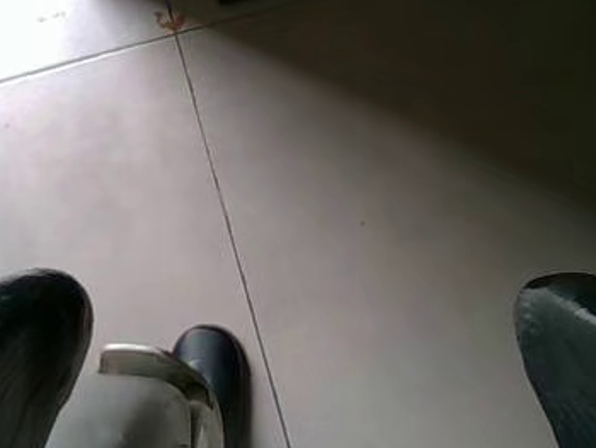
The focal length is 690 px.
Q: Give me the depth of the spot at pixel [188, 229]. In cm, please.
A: 65.6 cm.
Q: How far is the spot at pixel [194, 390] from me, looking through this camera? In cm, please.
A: 33.4 cm.
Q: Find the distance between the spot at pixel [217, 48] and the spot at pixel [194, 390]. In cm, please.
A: 42.7 cm.
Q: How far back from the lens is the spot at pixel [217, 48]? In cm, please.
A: 67.5 cm.
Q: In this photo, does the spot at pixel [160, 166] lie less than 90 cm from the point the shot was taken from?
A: Yes.
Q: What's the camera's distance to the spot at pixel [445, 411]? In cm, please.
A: 65.2 cm.
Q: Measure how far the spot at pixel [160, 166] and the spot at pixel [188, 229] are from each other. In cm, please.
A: 6.7 cm.
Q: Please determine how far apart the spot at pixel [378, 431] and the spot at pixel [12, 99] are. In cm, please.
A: 48.0 cm.
